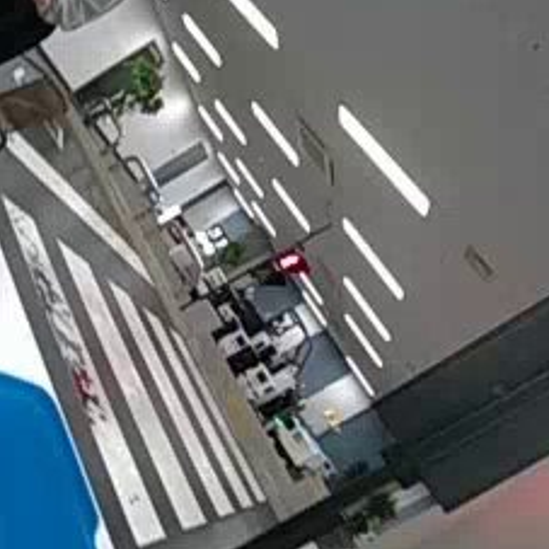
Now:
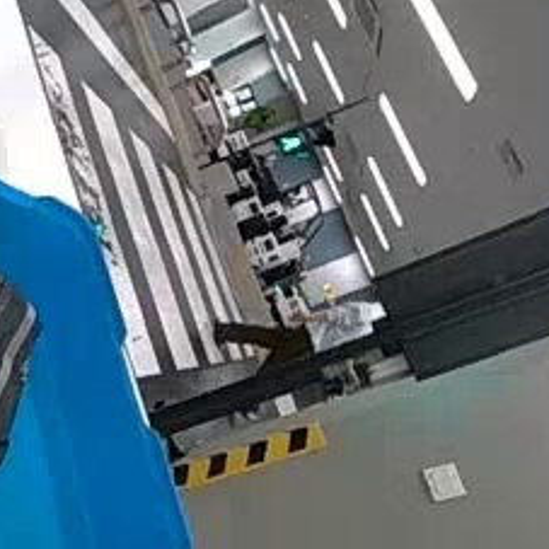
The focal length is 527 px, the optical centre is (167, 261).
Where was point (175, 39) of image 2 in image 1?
[144, 192]
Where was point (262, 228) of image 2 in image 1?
[252, 360]
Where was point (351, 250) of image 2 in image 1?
[346, 371]
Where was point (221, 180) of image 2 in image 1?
[204, 317]
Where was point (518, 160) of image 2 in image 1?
[486, 265]
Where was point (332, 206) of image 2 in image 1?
[318, 330]
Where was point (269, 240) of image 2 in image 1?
[261, 372]
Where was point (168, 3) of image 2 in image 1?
[133, 161]
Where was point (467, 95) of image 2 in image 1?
[423, 211]
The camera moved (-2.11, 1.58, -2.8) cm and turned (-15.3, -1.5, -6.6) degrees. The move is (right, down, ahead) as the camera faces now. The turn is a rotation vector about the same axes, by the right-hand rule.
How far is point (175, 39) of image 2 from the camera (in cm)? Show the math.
Same point in image 1: (144, 192)
Lens distortion: small
Without the rotation = (144, 192) rotated by (15.3, 1.5, 6.6) degrees = (174, 39)
Disparity in x = 174 - 175 = -1 px, too small to triangulate
Depth ~ 715.8 cm
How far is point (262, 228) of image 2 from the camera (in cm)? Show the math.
Same point in image 1: (252, 360)
Lens distortion: small
Without the rotation = (252, 360) rotated by (15.3, 1.5, 6.6) degrees = (261, 228)
Disparity in x = 261 - 262 = -1 px, too small to triangulate
Depth ~ 814.2 cm
